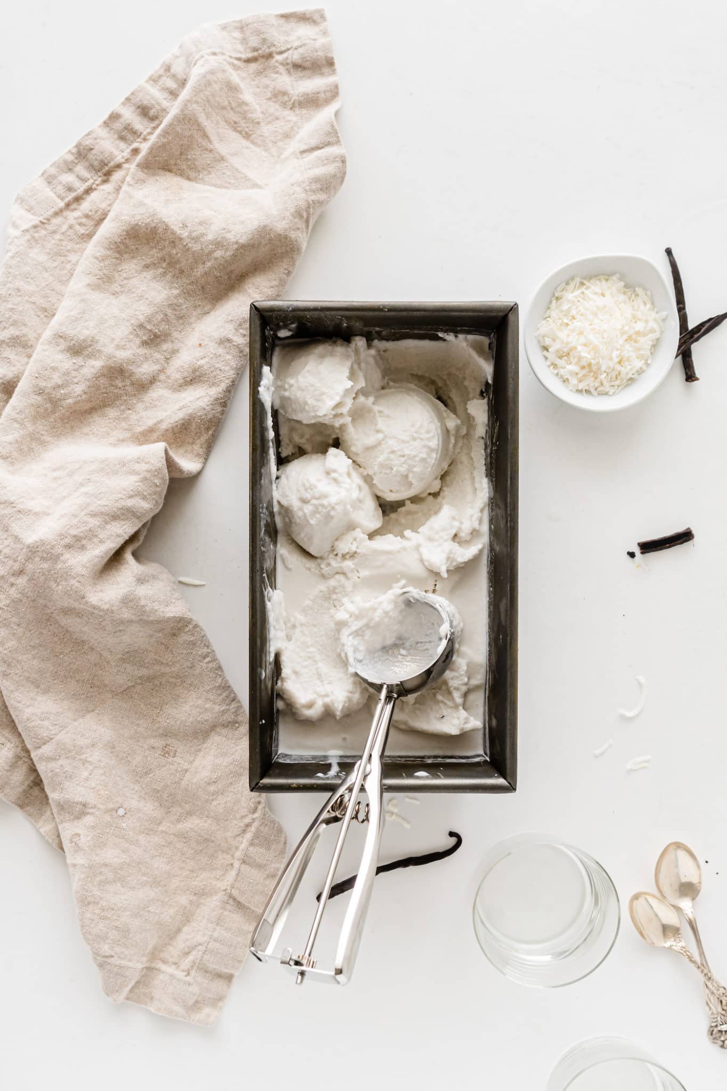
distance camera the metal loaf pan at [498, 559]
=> 543 millimetres
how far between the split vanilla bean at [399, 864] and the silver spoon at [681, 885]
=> 154 millimetres
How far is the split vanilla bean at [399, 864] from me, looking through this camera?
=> 612 millimetres
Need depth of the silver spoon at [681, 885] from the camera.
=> 613 millimetres
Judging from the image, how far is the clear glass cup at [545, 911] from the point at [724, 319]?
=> 335 millimetres
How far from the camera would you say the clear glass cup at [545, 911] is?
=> 612 millimetres
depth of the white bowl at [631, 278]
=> 586 millimetres
